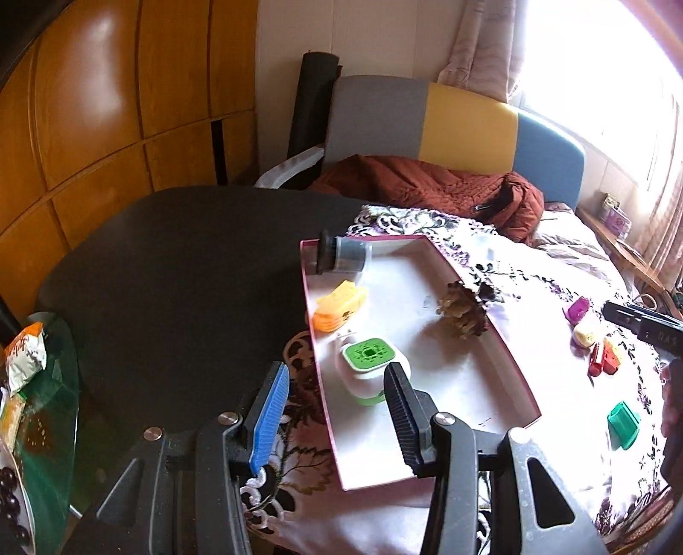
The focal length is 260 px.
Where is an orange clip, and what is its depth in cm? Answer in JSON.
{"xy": [340, 308], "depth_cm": 26.4}
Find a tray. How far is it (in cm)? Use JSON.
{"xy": [448, 371], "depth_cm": 23.8}
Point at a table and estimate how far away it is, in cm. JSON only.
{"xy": [179, 273], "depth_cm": 33.9}
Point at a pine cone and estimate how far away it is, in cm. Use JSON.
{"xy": [463, 308], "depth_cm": 23.9}
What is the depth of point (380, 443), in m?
0.188
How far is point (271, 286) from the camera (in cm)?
32.5
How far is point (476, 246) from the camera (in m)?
0.428
